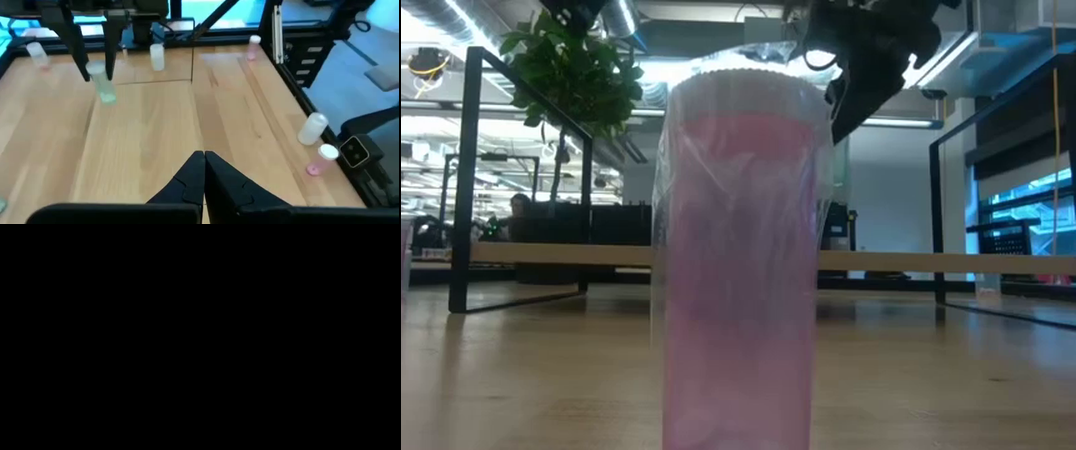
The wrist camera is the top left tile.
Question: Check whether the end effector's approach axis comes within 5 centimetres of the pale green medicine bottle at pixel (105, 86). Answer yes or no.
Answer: No.

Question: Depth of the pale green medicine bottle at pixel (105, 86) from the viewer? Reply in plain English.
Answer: I'd estimate 30.2 centimetres.

